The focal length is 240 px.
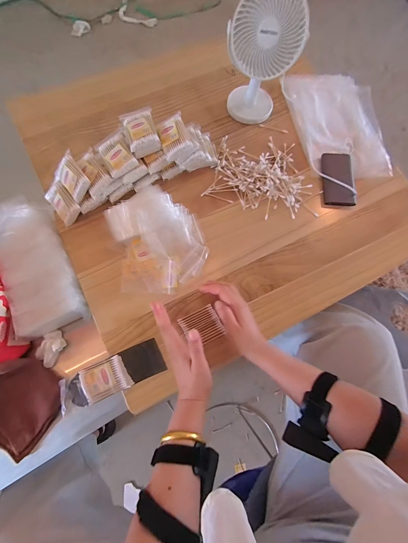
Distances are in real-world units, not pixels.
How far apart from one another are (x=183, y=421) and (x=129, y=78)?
2.332 feet

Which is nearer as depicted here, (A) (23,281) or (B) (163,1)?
(A) (23,281)

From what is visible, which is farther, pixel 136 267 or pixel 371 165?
pixel 371 165

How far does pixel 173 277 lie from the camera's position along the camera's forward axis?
48.7cm

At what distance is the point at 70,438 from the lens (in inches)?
18.10

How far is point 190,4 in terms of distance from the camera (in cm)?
152.5

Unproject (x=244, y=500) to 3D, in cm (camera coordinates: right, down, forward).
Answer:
(7.0, 39.6, 41.9)

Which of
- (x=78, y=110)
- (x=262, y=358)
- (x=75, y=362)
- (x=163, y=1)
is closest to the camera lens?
(x=262, y=358)

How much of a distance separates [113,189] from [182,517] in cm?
52.3

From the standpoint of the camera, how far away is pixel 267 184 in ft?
1.75

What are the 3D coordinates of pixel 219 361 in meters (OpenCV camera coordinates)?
(0.028, 0.167, 0.449)

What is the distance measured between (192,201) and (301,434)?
457 mm

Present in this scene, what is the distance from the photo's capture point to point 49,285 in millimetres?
452

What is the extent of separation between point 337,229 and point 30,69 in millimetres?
1574

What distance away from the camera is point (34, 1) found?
1.39 meters

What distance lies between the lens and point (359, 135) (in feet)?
1.99

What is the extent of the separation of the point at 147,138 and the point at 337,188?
1.384 feet

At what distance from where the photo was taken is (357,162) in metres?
0.58

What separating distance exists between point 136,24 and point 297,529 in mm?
2155

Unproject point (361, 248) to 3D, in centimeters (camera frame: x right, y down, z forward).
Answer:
(34.3, -4.9, 52.8)

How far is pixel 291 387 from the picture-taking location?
357mm

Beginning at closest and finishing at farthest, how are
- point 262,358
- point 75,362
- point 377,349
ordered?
point 262,358 → point 377,349 → point 75,362
